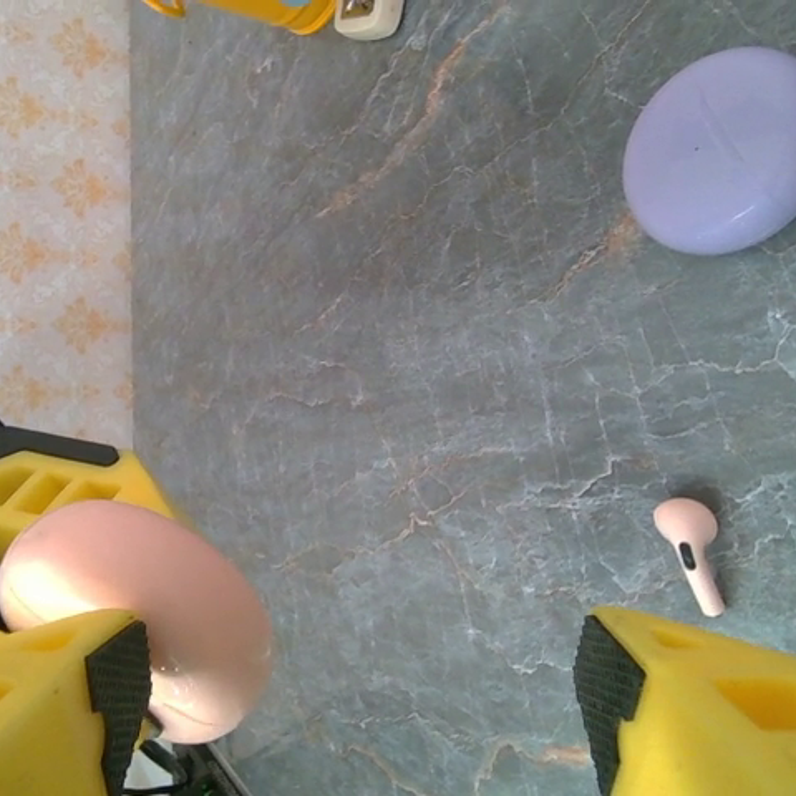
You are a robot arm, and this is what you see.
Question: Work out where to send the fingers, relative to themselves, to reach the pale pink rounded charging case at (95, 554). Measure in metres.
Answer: Roughly 0.039 m to the left, 0.009 m up and 0.007 m forward.

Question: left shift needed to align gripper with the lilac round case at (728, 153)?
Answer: no

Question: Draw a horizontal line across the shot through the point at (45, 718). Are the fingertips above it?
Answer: Yes.

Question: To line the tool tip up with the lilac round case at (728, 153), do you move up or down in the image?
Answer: Up from the camera's view.

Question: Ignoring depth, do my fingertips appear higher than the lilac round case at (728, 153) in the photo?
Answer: No.

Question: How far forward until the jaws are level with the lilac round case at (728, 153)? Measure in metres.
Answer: Around 0.095 m forward.

